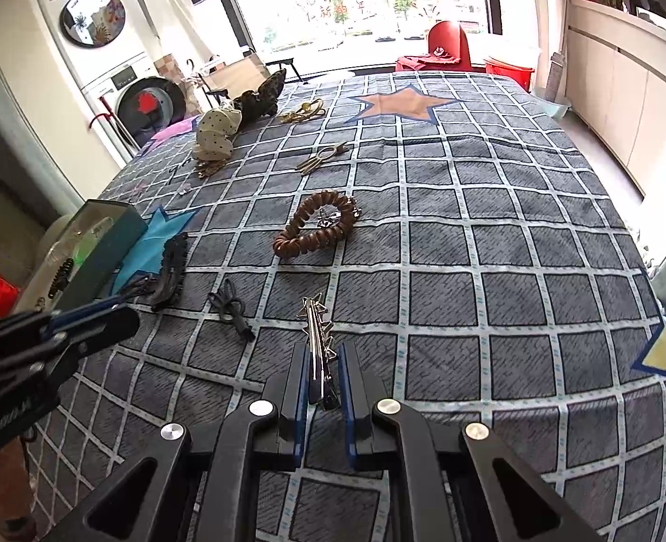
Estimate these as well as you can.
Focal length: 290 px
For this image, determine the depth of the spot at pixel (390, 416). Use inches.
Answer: 2.9in
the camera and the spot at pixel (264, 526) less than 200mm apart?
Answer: yes
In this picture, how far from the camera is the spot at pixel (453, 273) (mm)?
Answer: 159mm
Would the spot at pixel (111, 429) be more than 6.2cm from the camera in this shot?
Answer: yes
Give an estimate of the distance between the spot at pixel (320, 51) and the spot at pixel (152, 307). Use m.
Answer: 2.233m
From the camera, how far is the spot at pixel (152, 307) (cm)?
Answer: 18.5cm
